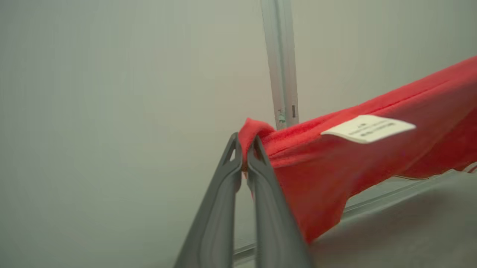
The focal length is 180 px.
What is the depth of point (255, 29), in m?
0.405
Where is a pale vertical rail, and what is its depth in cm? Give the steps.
Position in the image: (281, 75)
Endpoints: (268, 65), (295, 62)
Span in pixels = √((295 − 268)² + (65 − 62)²) = 27 px
Actual span ≈ 6.9 cm
Depth = focal length × actual span / span in pixels = 180 × 6.9 / 27 = 46.0 cm
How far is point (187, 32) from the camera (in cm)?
37.6
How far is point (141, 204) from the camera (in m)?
0.457
